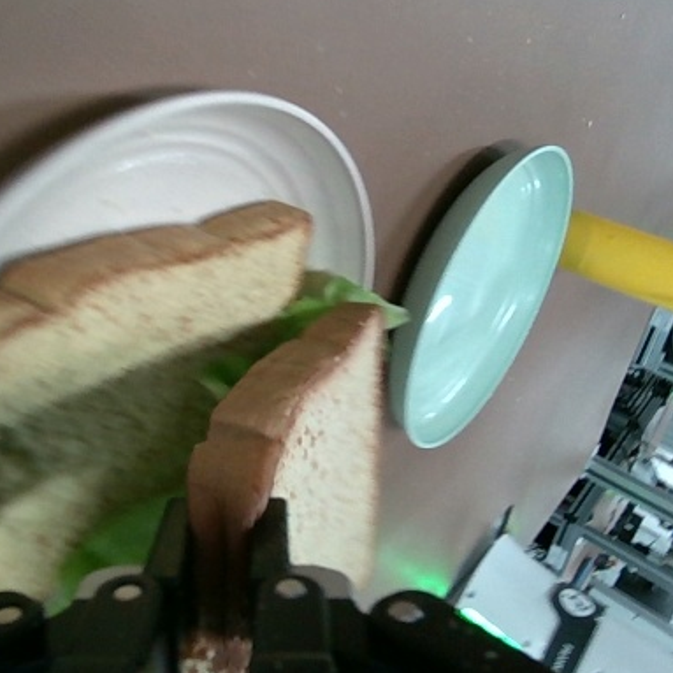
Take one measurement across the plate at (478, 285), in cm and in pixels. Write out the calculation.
Real span ≈ 18.7 cm
Edge pixels: (410, 438), (539, 149)
Span in pixels = √((539 - 410)² + (438 - 149)²) = 316 px
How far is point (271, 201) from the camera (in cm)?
24.2
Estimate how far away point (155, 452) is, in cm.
21.6
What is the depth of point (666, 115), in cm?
74.1
